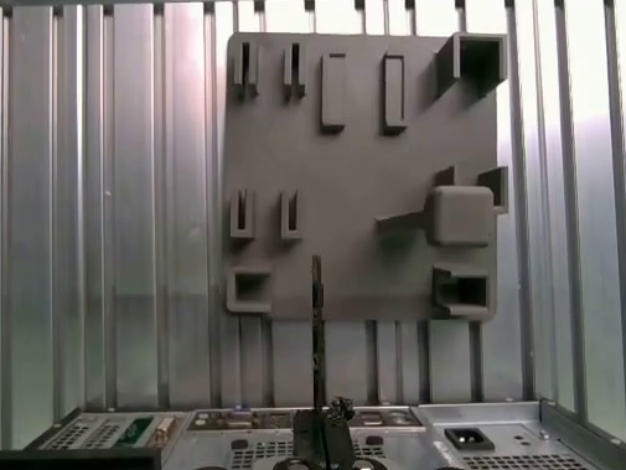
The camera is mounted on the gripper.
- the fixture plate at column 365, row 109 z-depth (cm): 37.5
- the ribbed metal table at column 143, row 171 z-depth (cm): 37.0
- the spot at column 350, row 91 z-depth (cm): 37.4
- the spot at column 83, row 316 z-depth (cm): 36.5
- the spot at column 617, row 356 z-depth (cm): 38.8
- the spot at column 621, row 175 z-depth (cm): 39.2
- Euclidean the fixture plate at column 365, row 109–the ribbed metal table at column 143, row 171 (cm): 17.6
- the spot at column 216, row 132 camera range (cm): 37.3
